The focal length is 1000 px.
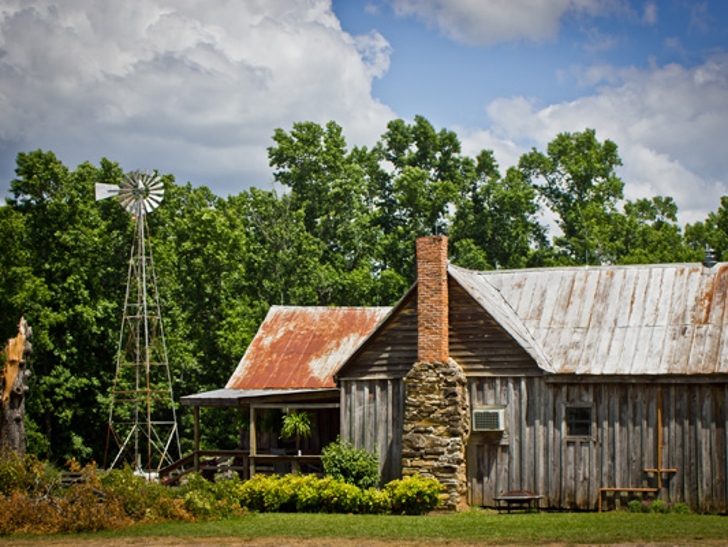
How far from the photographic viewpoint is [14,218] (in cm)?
4314

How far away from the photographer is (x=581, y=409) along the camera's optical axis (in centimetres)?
2489

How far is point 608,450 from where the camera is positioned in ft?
79.9

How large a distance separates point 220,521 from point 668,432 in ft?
35.2

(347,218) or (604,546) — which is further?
(347,218)

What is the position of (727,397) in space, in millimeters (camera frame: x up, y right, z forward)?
(-2906, 8541, 23279)

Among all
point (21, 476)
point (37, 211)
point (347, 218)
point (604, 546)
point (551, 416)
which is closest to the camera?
point (604, 546)

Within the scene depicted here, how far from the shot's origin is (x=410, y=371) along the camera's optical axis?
84.3 ft

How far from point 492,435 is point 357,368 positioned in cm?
416

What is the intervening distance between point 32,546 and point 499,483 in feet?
39.1

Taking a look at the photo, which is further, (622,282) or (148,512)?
(622,282)

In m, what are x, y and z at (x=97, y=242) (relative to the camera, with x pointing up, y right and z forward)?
(1.38, -11.96, 44.96)

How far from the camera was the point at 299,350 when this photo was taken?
3310 cm

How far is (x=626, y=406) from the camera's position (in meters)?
24.3

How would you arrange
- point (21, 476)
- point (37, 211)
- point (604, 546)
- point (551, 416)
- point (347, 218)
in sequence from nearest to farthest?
point (604, 546)
point (21, 476)
point (551, 416)
point (37, 211)
point (347, 218)

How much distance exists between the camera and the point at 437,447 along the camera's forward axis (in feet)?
81.6

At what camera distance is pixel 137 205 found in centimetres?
4035

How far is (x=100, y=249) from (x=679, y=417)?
29.6 m

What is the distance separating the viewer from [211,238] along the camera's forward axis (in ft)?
162

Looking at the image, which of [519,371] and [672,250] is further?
[672,250]

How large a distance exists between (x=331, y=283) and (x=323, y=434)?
60.9 feet

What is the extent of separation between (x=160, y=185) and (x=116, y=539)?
24.7m

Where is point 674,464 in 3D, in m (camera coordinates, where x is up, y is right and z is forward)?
(-4.55, 7.40, 23.66)
